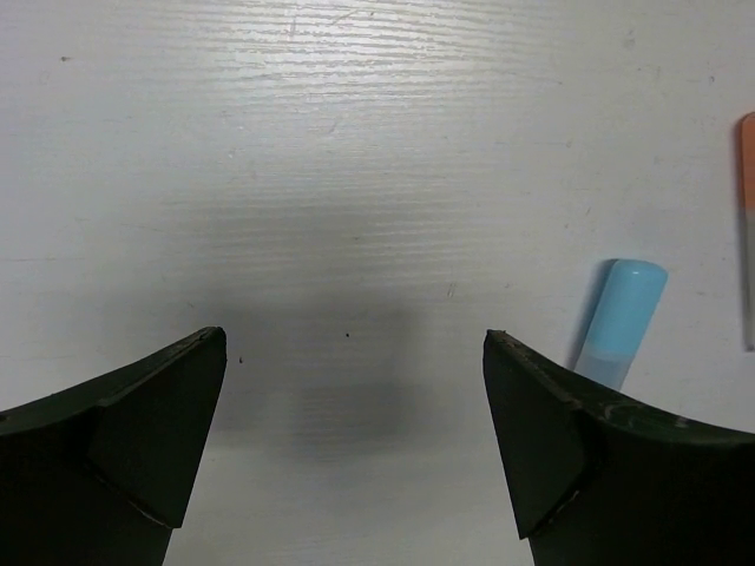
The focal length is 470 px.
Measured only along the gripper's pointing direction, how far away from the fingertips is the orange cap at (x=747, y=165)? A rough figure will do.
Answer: 87 millimetres.
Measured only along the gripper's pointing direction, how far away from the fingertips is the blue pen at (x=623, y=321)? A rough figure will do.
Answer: 35 millimetres.
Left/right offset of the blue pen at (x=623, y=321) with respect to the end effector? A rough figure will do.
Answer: 117 millimetres to the right.
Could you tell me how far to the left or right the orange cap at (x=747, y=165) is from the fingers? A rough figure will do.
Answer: 169 millimetres to the right.
